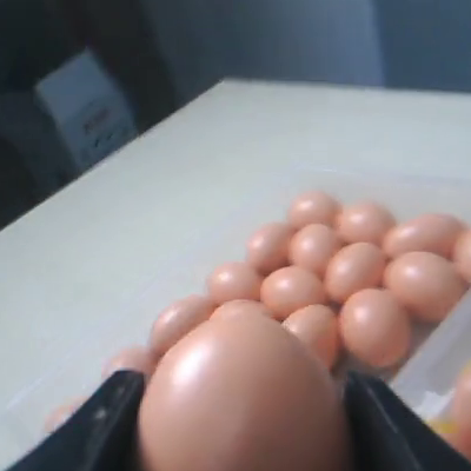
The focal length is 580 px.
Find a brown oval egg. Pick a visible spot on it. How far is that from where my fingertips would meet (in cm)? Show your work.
Where the fingertips would meet: at (247, 411), depth ≈ 12.0 cm
Brown oval egg: at (243, 426), depth ≈ 9.9 cm
Ahead = object depth - fingertip depth = 9.9 - 12.0 = -2.1 cm
Right of the fingertips ≈ -0.1 cm
Down from the fingertips ≈ -0.3 cm
Straight-line distance = sqrt(ahead^2 + right^2 + down^2) = sqrt((-2.1)^2 + (-0.1)^2 + (-0.3)^2) = 2.1 cm
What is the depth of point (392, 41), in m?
1.10
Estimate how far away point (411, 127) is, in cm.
63.8
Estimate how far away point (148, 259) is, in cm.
61.3
